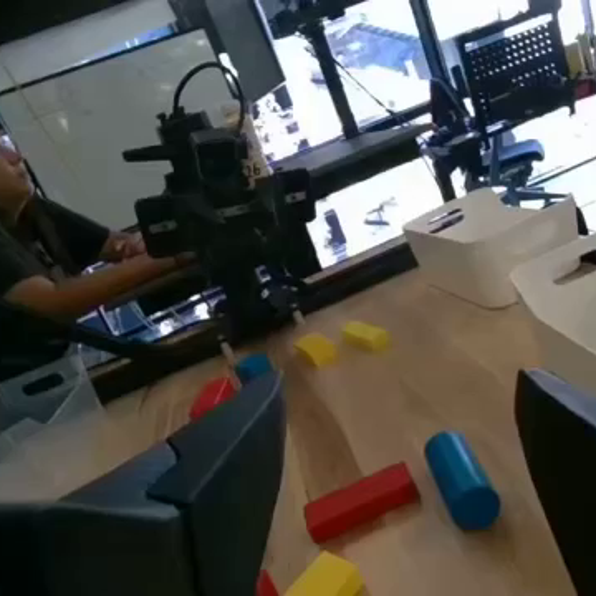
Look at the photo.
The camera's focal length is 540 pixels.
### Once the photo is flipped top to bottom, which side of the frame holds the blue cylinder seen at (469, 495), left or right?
right

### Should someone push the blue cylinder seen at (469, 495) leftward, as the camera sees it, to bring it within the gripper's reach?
yes

